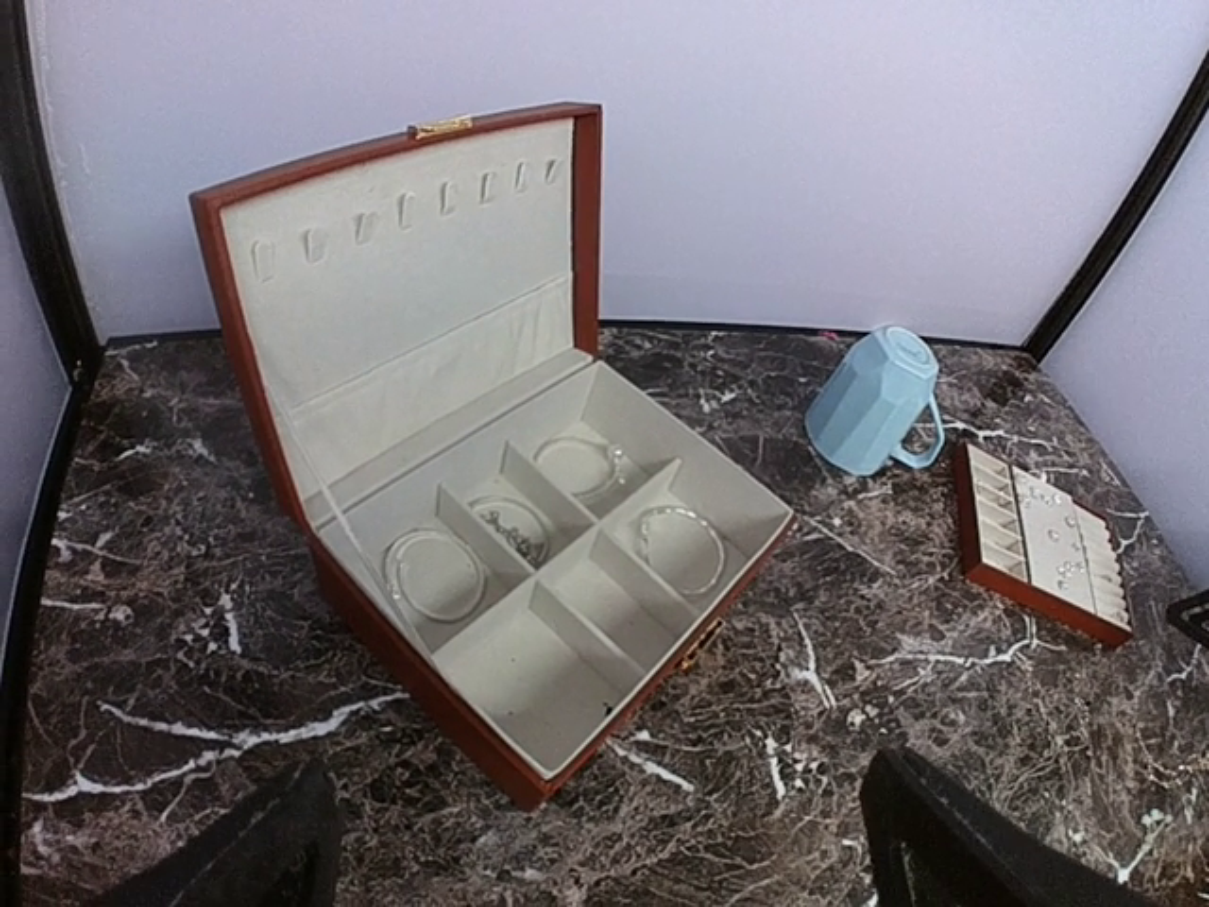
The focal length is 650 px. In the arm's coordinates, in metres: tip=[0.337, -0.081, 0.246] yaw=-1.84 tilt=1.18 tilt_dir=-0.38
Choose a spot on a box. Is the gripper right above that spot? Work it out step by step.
Box: pixel (446, 274)
Where the gripper would land: (481, 895)
Gap right in the image: about -0.057 m
Gap up in the image: about 0.271 m
Image right, in the arm's axes = (cos(yaw), sin(yaw)) = (cos(-1.84), sin(-1.84)) = (-0.266, -0.964)
Image up, in the arm's axes = (-sin(yaw), cos(yaw)) = (0.964, -0.266)
Move = gap right * image right + gap up * image up = -0.057 * (-0.266, -0.964) + 0.271 * (0.964, -0.266) = (0.276, -0.017) m
Goal = tip + move = (0.337, -0.081) + (0.276, -0.017) = (0.613, -0.098) m
Length of the move = sqrt(0.276^2 + (-0.017)^2) = 0.277 m
Lined up (within 0.02 m)? 0.277 >= 0.02, so no
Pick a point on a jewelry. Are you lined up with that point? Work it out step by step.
Jewelry: pixel (446, 558)
Where the gripper would land: (481, 895)
Gap right in the image: about -0.034 m
Gap up in the image: about 0.189 m
Image right, in the arm's axes = (cos(yaw), sin(yaw)) = (cos(-1.84), sin(-1.84)) = (-0.266, -0.964)
Image up, in the arm's axes = (-sin(yaw), cos(yaw)) = (0.964, -0.266)
Move = gap right * image right + gap up * image up = -0.034 * (-0.266, -0.964) + 0.189 * (0.964, -0.266) = (0.191, -0.017) m
Goal = tip + move = (0.337, -0.081) + (0.191, -0.017) = (0.528, -0.098) m
Length of the move = sqrt(0.191^2 + (-0.017)^2) = 0.192 m
Lined up (within 0.02 m)? 0.192 >= 0.02, so no
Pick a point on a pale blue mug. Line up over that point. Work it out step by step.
Pale blue mug: pixel (871, 401)
Where the gripper would land: (481, 895)
Gap right in the image: about 0.261 m
Gap up in the image: about 0.326 m
Image right, in the arm's axes = (cos(yaw), sin(yaw)) = (cos(-1.84), sin(-1.84)) = (-0.266, -0.964)
Image up, in the arm's axes = (-sin(yaw), cos(yaw)) = (0.964, -0.266)
Move = gap right * image right + gap up * image up = 0.261 * (-0.266, -0.964) + 0.326 * (0.964, -0.266) = (0.245, -0.338) m
Goal = tip + move = (0.337, -0.081) + (0.245, -0.338) = (0.582, -0.419) m
Length of the move = sqrt(0.245^2 + (-0.338)^2) = 0.417 m
Lined up before moving (within 0.02 m)? 0.417 >= 0.02, so no
